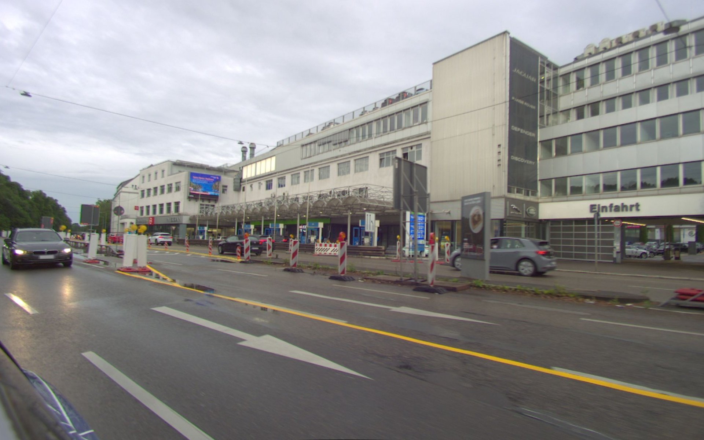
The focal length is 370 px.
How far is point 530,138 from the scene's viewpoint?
109 feet

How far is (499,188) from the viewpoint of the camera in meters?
30.8

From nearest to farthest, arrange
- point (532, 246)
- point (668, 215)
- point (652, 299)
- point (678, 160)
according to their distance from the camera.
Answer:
point (652, 299)
point (532, 246)
point (678, 160)
point (668, 215)

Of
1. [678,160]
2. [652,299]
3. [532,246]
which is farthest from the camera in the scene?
[678,160]

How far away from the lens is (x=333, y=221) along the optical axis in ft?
161

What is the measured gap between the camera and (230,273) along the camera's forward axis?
41.1ft

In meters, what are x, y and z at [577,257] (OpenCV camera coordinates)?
(8.75, 1.42, 13.86)

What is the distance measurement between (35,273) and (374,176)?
1390 inches

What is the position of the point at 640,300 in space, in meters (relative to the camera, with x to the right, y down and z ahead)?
(6.33, 1.70, 7.88)

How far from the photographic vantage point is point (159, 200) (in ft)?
256

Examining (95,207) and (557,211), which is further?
(557,211)

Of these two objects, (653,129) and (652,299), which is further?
(653,129)

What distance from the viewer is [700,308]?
7.31 meters

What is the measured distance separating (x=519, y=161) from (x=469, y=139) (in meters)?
4.70

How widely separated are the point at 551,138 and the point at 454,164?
8.76m

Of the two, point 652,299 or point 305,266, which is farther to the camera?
point 305,266

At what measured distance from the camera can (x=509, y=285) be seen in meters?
9.42

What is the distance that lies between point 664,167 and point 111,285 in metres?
37.8

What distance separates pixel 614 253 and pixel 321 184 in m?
35.1

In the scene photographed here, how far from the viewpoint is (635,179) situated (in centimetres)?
3162

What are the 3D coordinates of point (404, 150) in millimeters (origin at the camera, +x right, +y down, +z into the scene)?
(6883, -7968, 43621)

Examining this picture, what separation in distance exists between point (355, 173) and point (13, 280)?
38.6 meters

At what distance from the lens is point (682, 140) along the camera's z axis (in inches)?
1003
